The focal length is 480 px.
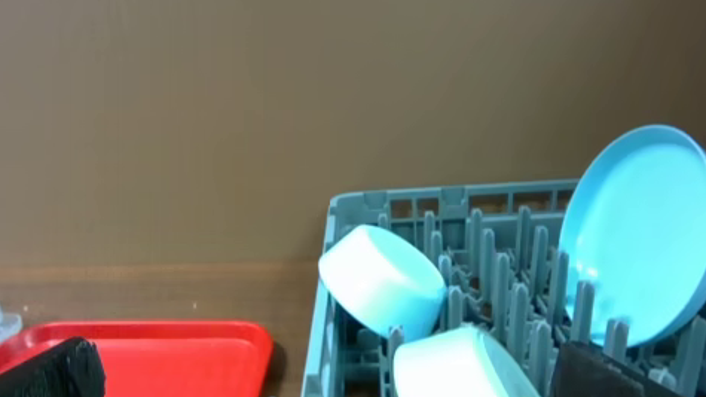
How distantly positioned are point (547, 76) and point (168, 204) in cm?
50.2

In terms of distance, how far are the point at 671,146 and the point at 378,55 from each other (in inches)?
11.99

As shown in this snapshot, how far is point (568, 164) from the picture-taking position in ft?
1.97

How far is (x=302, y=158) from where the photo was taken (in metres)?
0.61

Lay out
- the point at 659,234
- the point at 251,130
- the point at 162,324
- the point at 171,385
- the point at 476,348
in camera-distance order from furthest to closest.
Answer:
the point at 251,130 > the point at 162,324 > the point at 171,385 > the point at 659,234 > the point at 476,348

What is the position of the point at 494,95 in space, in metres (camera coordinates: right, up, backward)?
(0.165, 0.121, -0.574)

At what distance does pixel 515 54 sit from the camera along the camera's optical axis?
55.6 cm

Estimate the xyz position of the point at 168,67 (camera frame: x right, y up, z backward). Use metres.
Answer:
(-0.226, 0.160, -0.573)

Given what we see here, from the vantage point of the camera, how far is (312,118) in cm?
59.0

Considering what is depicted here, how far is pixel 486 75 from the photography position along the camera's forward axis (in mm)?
565

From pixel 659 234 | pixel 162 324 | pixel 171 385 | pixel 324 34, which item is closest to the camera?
pixel 659 234

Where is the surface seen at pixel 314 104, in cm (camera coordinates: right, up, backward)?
(-4.8, 11.4, -58.4)

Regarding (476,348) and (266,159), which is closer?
(476,348)

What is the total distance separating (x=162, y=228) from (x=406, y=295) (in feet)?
1.34

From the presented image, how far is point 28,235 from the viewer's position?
2.193ft

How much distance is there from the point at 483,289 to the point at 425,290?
15.4cm

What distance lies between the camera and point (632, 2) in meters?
0.53

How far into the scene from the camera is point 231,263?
2.168ft

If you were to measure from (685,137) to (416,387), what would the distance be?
0.28 m

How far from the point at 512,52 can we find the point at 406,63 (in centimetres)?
11.9

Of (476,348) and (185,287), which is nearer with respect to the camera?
(476,348)

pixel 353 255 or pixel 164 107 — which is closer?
pixel 353 255

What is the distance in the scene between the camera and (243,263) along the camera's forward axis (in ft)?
2.17
